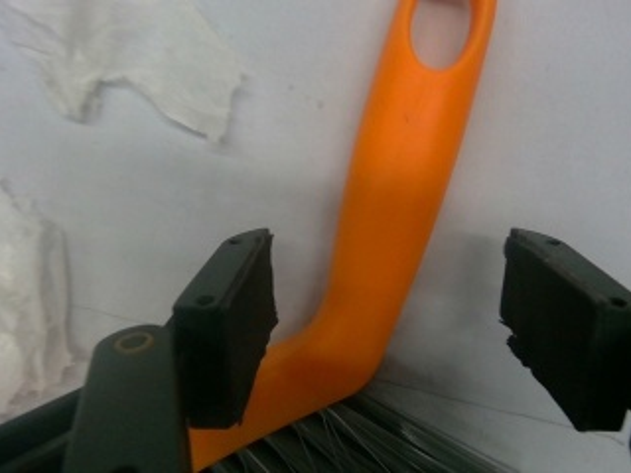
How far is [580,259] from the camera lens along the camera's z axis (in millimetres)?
76

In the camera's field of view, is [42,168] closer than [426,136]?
No

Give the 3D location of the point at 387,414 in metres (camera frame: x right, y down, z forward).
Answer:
(0.020, 0.049, 0.116)

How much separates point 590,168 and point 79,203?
13.7 centimetres

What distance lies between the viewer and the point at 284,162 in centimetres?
11.4

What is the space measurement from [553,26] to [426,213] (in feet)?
0.195

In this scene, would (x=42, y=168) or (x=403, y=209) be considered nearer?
(x=403, y=209)

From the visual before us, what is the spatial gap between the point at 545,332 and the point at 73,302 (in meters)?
0.119

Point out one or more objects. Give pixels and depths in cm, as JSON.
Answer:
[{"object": "orange handle", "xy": [397, 186], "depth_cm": 9.7}]

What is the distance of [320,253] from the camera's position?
0.381 feet

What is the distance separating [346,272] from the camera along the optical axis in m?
0.102

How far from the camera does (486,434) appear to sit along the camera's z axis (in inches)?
4.64

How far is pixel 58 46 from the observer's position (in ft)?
0.374

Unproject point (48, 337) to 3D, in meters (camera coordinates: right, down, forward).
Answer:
(-0.073, 0.028, 0.123)

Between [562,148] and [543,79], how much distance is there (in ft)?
0.061

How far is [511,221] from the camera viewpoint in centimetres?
11.0

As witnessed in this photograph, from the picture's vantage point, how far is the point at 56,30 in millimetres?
114
